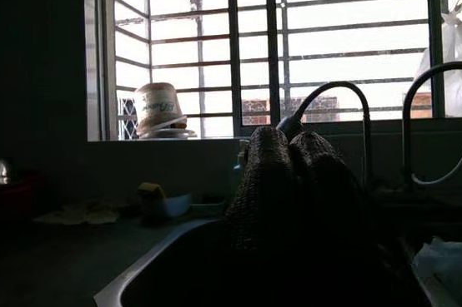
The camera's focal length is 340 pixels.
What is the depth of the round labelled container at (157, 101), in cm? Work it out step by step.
Real size ≈ 15.7 cm
Edges: (154, 83), (162, 128)
Size in the image = √((162 - 154)² + (128 - 83)²) = 46 px
Depth = focal length · real size / size in the image = 340 · 15.7 / 46 = 116.0 cm
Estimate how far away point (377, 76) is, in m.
1.039
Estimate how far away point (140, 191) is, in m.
0.818
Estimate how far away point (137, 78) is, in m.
1.218
